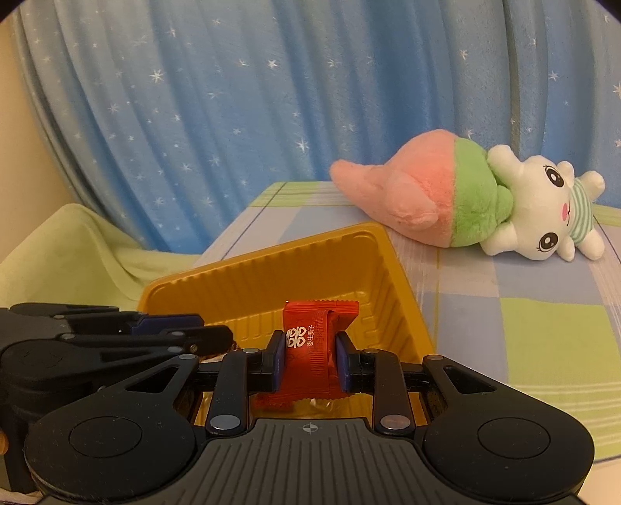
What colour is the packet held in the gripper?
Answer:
The packet is red.
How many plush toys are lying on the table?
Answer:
Just one
which one closer to camera, the spot at pixel (328,313) or the blue star-print curtain seen at (232,97)? Reply in plain English.
Answer:
The spot at pixel (328,313) sits closer.
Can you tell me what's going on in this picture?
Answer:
A black gripper holds a small wrapped packet over a plastic tray on a checked cloth, with a plush toy lying nearby in front of a curtain.
For the red foil-wrapped candy seen at (316,342) and the ribbed gold plastic tray seen at (264,285), which is farther from the camera? Reply in plain English.
Answer:
The ribbed gold plastic tray lies farther out.
Depth reading at the spot at pixel (81,190)? Reply in plain English.
Answer:
I'd say 89.8 centimetres.
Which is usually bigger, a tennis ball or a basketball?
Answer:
A basketball
Tell me the distance from the viewpoint to the checked tablecloth seen at (523,330). Reply in plain English.
Answer:
Approximately 22.6 centimetres.
